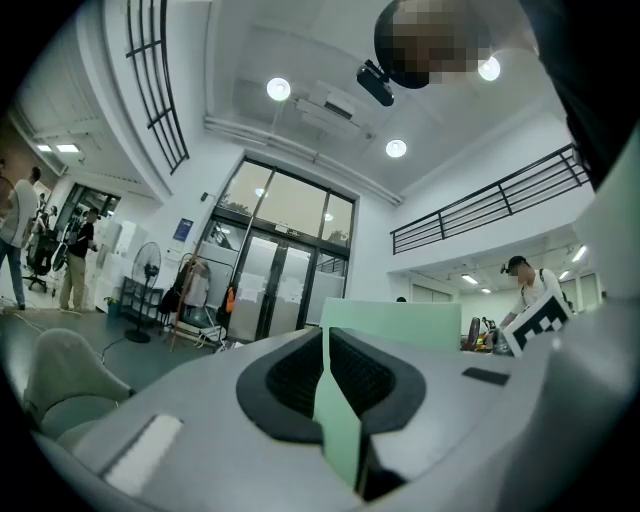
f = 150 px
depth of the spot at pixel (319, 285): 10.9 feet
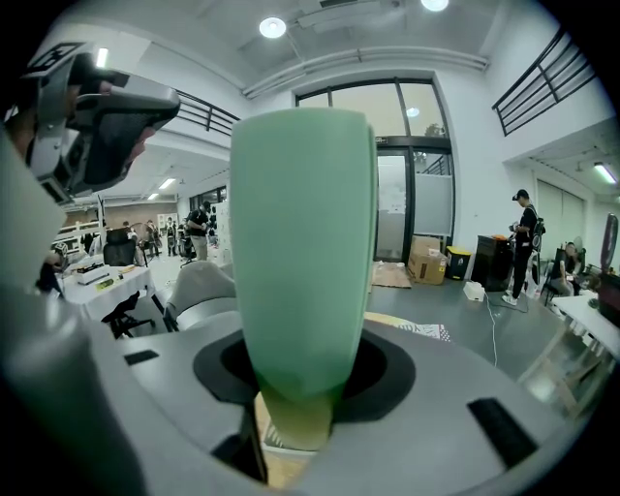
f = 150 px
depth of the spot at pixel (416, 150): 7.1 feet
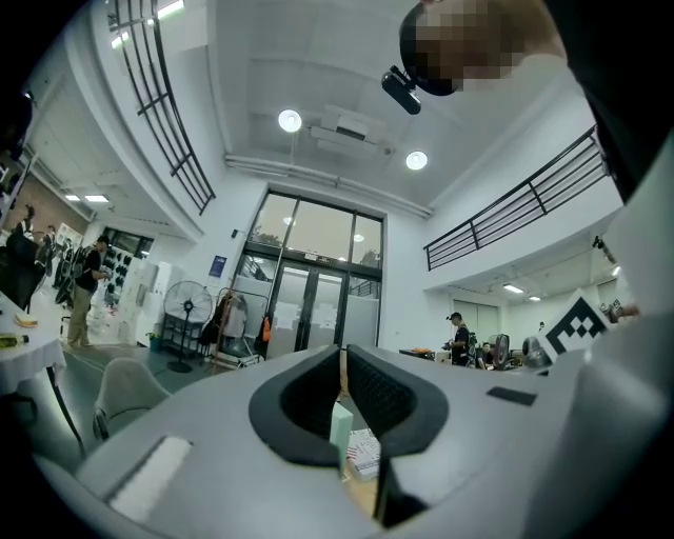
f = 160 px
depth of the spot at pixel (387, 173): 13.0 feet
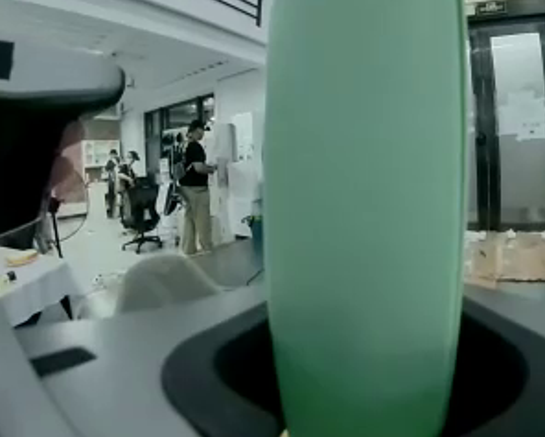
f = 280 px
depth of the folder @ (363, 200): 0.3 feet
